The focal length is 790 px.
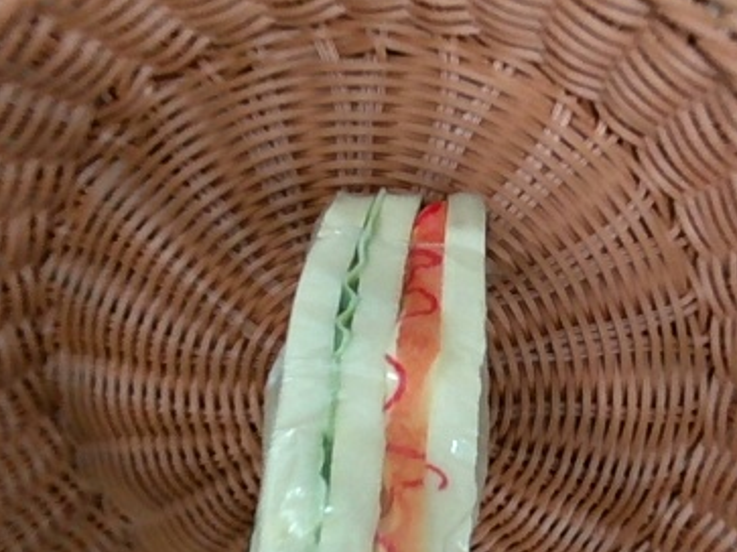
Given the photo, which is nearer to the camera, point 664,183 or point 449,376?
point 449,376

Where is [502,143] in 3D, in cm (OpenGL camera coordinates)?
(4.0, 3.9, -23.5)

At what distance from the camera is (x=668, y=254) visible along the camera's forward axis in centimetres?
23.3

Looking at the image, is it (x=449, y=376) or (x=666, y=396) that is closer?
(x=449, y=376)

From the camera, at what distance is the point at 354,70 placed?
0.239 metres

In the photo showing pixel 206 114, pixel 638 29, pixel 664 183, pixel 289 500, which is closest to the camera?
pixel 289 500

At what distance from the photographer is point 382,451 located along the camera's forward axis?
175 mm

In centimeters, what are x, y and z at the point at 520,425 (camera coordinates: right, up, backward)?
(5.0, -4.9, -25.2)

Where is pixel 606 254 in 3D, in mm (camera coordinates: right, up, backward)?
(73, 6, -236)

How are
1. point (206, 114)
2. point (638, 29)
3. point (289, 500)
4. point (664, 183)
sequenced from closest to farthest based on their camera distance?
point (289, 500), point (638, 29), point (664, 183), point (206, 114)

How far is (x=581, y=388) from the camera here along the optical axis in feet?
0.810

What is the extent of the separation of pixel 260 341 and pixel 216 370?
0.71 inches

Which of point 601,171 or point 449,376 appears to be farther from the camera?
point 601,171

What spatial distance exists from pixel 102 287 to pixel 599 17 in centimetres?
17.2

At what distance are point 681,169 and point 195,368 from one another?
164 millimetres

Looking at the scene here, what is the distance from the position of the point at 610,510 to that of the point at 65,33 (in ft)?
0.711

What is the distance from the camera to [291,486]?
0.169 meters

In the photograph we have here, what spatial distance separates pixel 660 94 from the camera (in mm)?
204

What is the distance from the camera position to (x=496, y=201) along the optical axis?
0.783 feet

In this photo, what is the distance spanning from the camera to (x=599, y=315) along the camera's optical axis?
240mm

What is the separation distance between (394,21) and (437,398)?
0.369 feet

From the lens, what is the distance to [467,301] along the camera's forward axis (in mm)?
201

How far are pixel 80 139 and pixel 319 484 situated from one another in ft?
0.461
